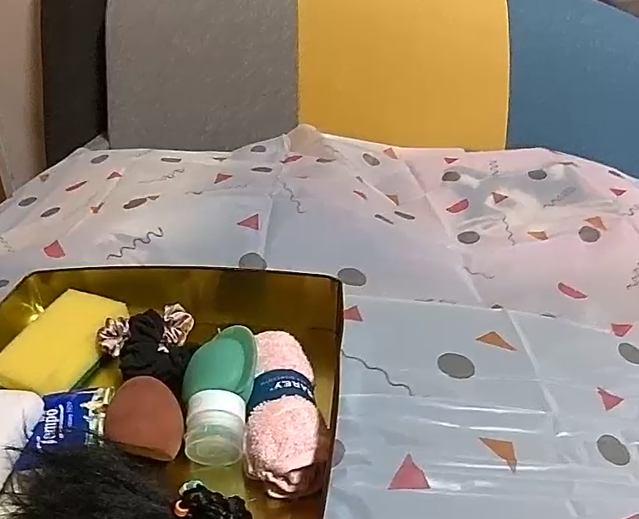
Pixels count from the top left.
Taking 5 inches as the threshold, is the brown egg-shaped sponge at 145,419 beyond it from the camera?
Yes
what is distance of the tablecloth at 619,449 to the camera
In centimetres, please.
About 34 centimetres from the camera.
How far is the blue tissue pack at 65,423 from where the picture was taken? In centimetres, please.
I'd say 28 centimetres.
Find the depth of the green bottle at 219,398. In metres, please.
It's 0.29 metres away.
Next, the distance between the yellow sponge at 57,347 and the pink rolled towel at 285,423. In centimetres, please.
I'd say 19 centimetres.
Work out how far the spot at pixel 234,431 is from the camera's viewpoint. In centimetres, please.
Close to 29 centimetres.
